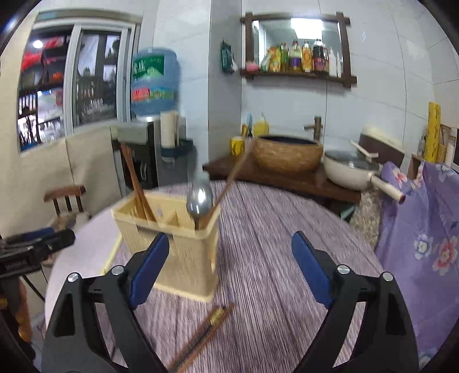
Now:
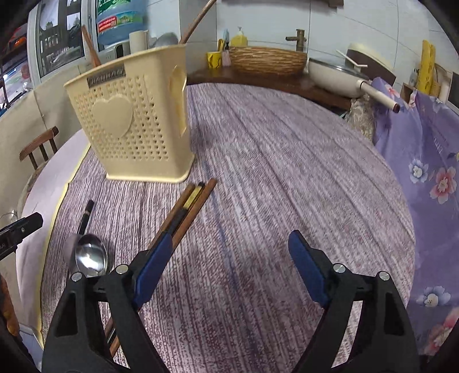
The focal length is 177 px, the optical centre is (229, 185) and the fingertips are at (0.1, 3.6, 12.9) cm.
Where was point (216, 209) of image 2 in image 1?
[233, 325]
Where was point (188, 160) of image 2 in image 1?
[214, 282]
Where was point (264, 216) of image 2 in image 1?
[266, 332]
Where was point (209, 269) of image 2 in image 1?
[225, 363]
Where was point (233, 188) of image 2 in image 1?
[246, 310]
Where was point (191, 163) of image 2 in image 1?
[216, 285]
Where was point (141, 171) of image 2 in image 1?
[176, 288]
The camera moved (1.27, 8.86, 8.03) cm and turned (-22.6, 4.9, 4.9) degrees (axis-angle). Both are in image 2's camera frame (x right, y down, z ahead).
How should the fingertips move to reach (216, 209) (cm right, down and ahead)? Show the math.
Match in image 1: (233, 325)
Lens distortion: too large to triangulate
Depth by eye: about 18.5 cm
Right of the camera = (x - centre x) * depth / focal length = (216 - 229) * 18.5 / 177 = -1.4 cm
Down from the camera = (y - centre y) * depth / focal length = (209 - 185) * 18.5 / 177 = 2.5 cm
Offset = (right, down, depth) - fingertips = (-1.4, 2.5, 18.5) - (0.1, 3.6, 12.9) = (-1.5, -1.1, 5.6) cm
If I closed now, would that point be between the fingertips? no
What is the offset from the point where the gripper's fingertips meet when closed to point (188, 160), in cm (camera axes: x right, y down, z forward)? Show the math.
Match in image 1: (214, 282)
Lens distortion: too large to triangulate
Depth by eye: about 22.4 cm
Right of the camera = (x - centre x) * depth / focal length = (188 - 229) * 22.4 / 177 = -5.2 cm
Down from the camera = (y - centre y) * depth / focal length = (160 - 185) * 22.4 / 177 = -3.2 cm
Offset = (right, down, depth) - fingertips = (-5.2, -3.2, 22.4) - (0.1, 3.6, 12.9) = (-5.3, -6.8, 9.5) cm
If I closed now, would that point be between the fingertips? no
